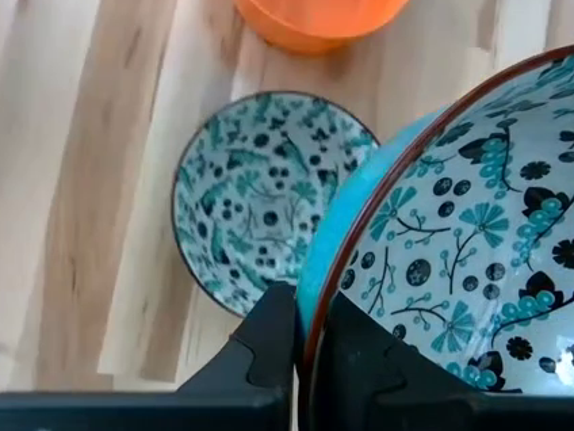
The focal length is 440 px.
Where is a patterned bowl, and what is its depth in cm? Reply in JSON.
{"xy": [278, 149], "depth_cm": 26.2}
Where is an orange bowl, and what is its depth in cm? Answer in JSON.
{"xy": [307, 16], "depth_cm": 28.7}
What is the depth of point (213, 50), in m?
0.277
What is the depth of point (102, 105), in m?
0.260
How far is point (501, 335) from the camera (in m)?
0.147
